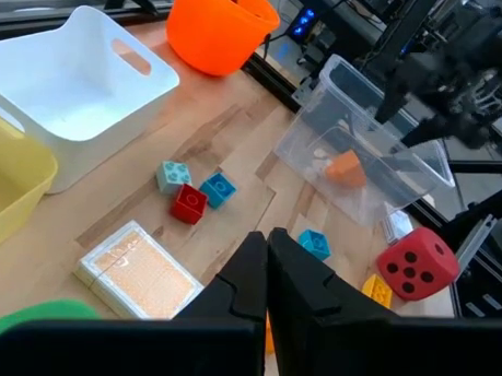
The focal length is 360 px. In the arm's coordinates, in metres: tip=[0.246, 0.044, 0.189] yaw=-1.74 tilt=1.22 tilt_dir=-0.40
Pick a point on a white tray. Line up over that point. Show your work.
White tray: at (49, 77)
Spot straight below the gripper: below the image
Gap right in the image ≈ -0.131 m
Gap up in the image ≈ 0.304 m
Image right, in the arm's axes = (cos(yaw), sin(yaw)) = (cos(-1.74), sin(-1.74)) = (-0.168, -0.986)
Image up, in the arm's axes = (-sin(yaw), cos(yaw)) = (0.986, -0.168)
Move = gap right × image right + gap up × image up = -0.131 × (-0.168, -0.986) + 0.304 × (0.986, -0.168) = (0.322, 0.078) m
Target = tip + move = (0.246, 0.044) + (0.322, 0.078) = (0.568, 0.122) m
Distance to move = √(0.322² + 0.078²) = 0.331 m
Lined up to begin with (within 0.02 m)? 0.331 ≥ 0.02, so no
